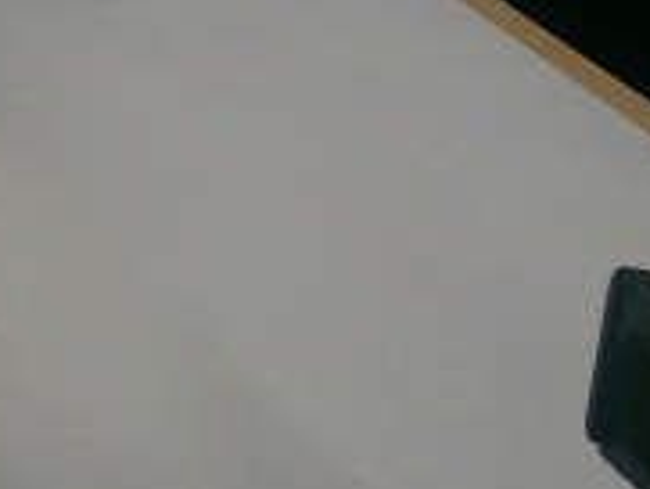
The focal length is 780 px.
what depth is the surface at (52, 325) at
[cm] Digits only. 19.5
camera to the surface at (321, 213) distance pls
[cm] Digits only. 27.4
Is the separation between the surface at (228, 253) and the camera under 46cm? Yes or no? yes
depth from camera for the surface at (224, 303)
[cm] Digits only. 22.6
